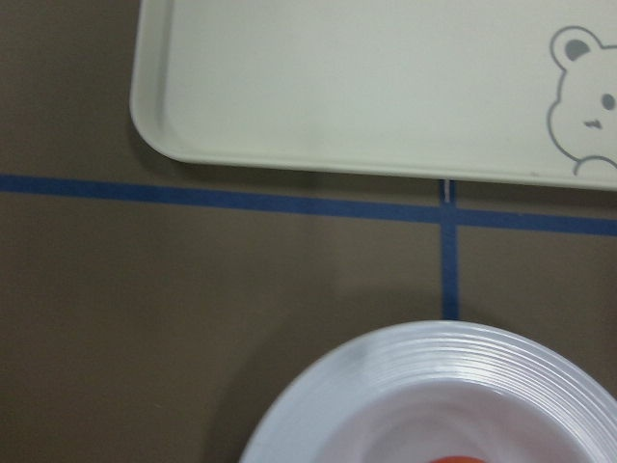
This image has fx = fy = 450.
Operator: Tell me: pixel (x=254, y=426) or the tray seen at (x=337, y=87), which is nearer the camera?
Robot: Pixel (x=254, y=426).
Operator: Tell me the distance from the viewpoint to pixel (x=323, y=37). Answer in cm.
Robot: About 28.5 centimetres.
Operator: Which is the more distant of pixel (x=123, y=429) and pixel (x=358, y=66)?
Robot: Pixel (x=358, y=66).
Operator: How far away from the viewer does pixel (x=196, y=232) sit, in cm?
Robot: About 26.0 centimetres.
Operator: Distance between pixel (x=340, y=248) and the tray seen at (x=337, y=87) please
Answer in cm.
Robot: About 10.1 centimetres.
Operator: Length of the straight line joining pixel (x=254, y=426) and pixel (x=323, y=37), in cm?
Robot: About 23.5 centimetres.
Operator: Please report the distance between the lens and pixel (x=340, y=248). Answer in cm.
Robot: About 26.0 centimetres.
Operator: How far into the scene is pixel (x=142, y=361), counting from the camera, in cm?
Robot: About 24.5 centimetres.
